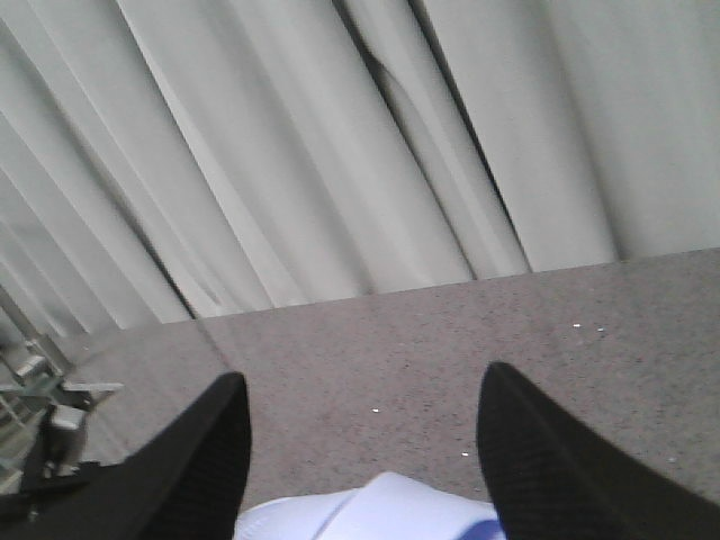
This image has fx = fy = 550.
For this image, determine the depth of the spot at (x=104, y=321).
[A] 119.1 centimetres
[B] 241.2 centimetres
[A]
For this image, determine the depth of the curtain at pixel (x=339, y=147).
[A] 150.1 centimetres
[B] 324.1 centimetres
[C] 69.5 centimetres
[C]
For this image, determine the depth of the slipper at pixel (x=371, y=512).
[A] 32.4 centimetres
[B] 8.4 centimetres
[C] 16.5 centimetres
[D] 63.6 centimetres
[A]
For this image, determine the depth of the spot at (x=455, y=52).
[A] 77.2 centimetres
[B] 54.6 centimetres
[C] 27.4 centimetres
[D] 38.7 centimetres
[B]
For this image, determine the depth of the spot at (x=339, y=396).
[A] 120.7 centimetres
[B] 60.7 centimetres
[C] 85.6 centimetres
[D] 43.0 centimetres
[B]
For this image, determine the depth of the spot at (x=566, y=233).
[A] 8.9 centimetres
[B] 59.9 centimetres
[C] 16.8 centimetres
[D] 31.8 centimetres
[B]
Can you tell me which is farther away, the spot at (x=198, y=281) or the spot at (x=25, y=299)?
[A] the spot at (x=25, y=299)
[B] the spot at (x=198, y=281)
[A]
